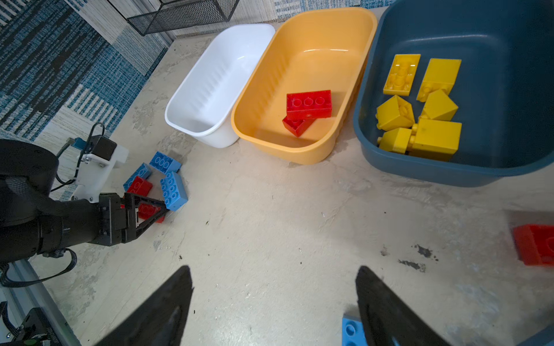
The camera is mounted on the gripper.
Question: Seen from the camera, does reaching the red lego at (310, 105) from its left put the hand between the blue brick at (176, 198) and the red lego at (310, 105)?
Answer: Yes

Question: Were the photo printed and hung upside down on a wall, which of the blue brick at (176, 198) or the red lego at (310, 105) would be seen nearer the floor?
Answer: The red lego

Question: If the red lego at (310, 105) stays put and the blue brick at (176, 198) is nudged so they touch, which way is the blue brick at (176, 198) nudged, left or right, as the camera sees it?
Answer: Right

